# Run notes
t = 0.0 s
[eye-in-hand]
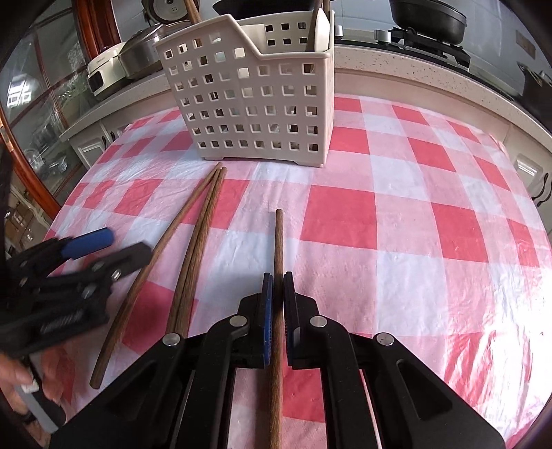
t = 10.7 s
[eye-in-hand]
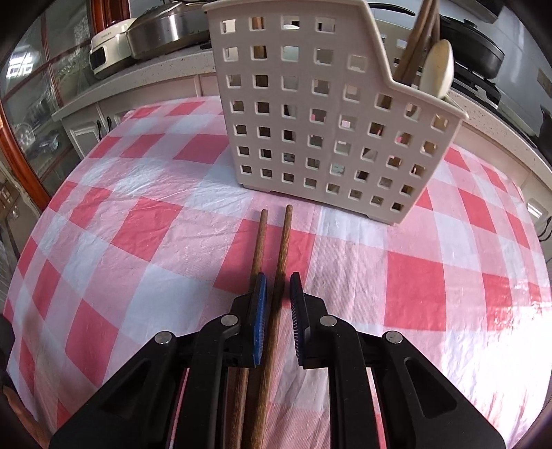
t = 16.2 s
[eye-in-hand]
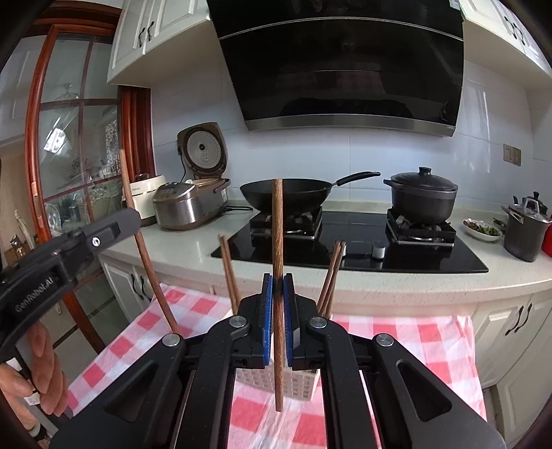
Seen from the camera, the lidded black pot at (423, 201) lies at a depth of 49.0 cm.
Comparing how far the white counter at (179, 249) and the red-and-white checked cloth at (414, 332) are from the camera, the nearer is the red-and-white checked cloth.
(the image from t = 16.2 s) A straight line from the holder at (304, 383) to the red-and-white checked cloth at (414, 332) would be 29.5 cm long.
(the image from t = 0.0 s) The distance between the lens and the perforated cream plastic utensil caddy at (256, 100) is 15.0 cm.
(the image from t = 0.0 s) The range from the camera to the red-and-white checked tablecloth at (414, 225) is 14.4 cm.
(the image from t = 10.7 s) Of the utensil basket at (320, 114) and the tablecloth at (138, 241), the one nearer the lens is the utensil basket.
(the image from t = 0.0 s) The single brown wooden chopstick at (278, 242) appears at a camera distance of 14.7 cm.
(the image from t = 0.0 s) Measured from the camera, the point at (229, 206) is 17.8 cm away.
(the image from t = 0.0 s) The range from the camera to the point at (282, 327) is 11.5 cm.
